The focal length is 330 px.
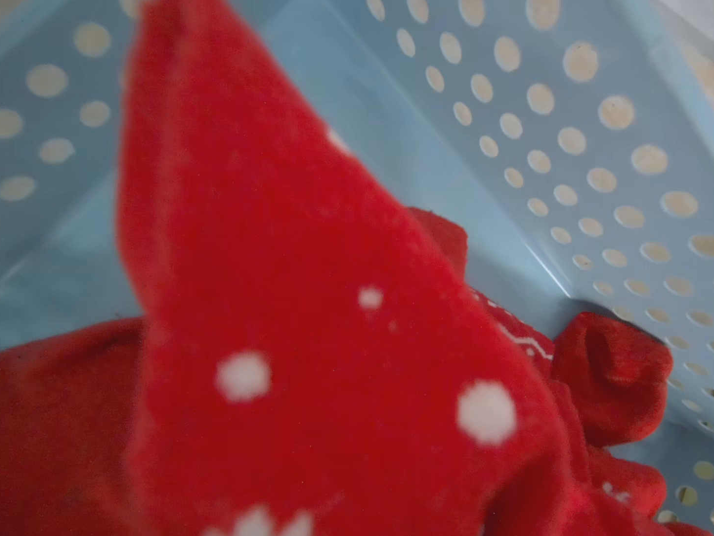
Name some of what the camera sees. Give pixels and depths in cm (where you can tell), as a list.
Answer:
- red sock (286, 288)
- blue basket (641, 228): 8.7 cm

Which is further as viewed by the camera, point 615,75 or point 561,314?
point 561,314

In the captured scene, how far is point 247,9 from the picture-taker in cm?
12.2

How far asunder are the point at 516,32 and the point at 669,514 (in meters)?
0.20

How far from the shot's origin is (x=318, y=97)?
0.439 feet

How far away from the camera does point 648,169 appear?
0.08 m

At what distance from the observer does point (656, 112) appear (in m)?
0.07

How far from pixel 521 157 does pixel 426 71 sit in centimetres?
4.3

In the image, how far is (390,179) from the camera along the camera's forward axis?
0.14m

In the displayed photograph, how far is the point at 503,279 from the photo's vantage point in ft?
0.45

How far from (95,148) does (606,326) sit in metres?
0.20

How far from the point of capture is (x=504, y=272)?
13.8 centimetres

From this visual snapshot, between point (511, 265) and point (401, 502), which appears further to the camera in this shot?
point (511, 265)

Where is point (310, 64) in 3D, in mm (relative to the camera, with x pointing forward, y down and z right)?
(134, -71, -16)

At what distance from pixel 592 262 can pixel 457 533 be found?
4.02 inches

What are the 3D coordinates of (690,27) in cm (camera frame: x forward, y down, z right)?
(15.9, -12.2, 17.9)

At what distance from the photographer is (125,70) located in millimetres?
109

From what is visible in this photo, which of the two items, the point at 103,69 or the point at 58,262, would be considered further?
the point at 58,262
